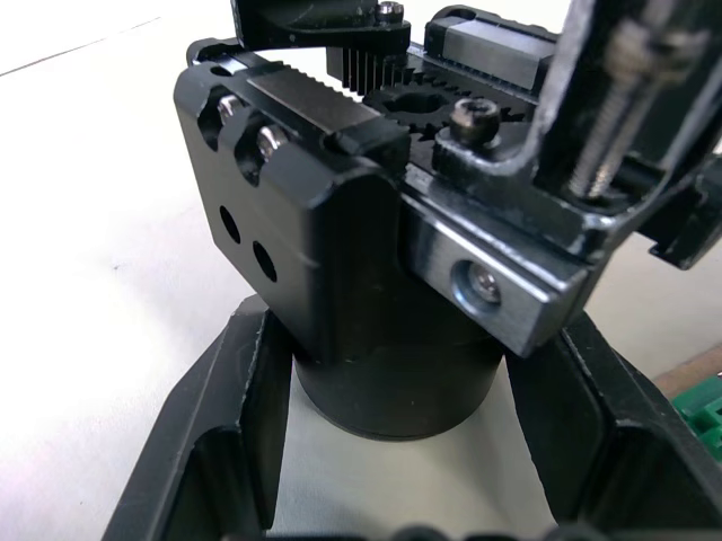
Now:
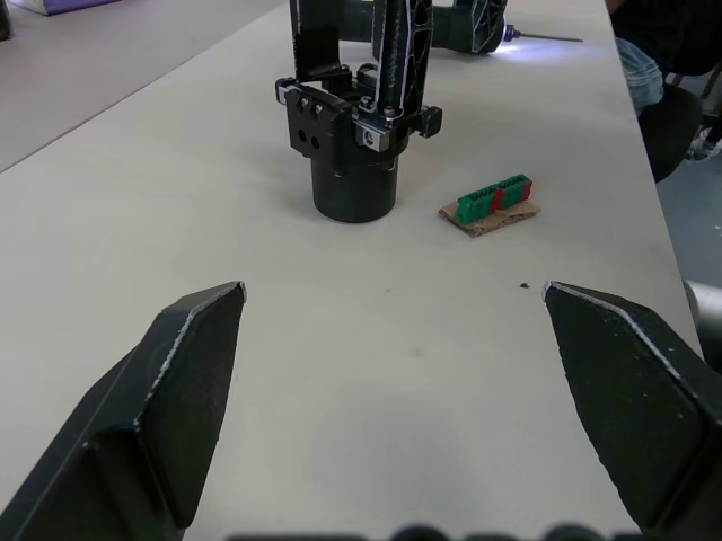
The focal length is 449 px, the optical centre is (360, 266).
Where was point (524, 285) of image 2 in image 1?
out of view
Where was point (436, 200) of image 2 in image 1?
hidden
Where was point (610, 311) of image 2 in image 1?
on the gripper
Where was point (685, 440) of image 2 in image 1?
on the gripper
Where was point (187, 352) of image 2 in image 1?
on the gripper
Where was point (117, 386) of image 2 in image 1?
on the gripper
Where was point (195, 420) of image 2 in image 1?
on the gripper
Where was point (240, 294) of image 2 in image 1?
on the gripper
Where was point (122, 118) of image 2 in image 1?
out of view
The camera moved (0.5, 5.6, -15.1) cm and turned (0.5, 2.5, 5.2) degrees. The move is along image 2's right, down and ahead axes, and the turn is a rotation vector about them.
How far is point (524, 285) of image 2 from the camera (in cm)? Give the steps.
In image 1: out of view, so can't triangulate
Depth ≈ 21.2 cm
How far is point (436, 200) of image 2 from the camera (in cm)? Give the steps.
In image 1: hidden, so can't triangulate
Depth ≈ 26.2 cm
